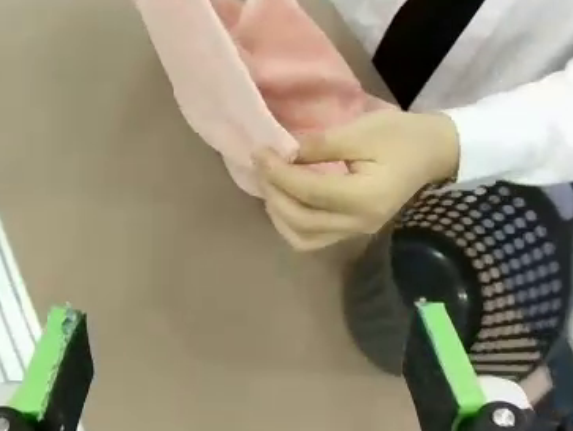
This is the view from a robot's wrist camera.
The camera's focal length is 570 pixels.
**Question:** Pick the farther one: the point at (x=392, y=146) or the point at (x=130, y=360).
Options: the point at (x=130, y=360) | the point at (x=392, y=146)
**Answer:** the point at (x=130, y=360)

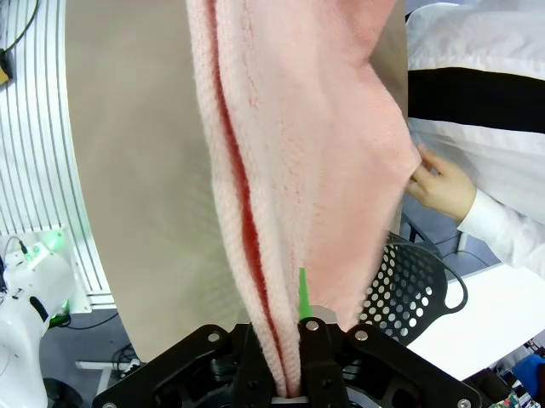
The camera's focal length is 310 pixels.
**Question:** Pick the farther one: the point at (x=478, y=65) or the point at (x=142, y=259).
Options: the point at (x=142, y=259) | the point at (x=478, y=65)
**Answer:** the point at (x=142, y=259)

